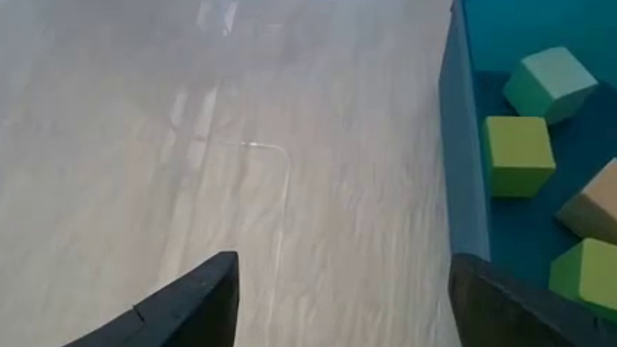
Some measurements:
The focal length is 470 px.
### Distance of the teal tray at (466,192) from the lens? Roughly is fine. Tell me briefly.
Around 21 centimetres.

### How far does the camera sit from point (48,195)? Roughly is fine. Answer in a sentence.
I'd say 25 centimetres.

### i need the depth for point (147,284)
Roughly is fine. Tell me briefly.
About 23 centimetres.

### Tell me the distance from the viewpoint to point (337,92). Roughly is fine. Tell me briefly.
Depth: 29 centimetres.

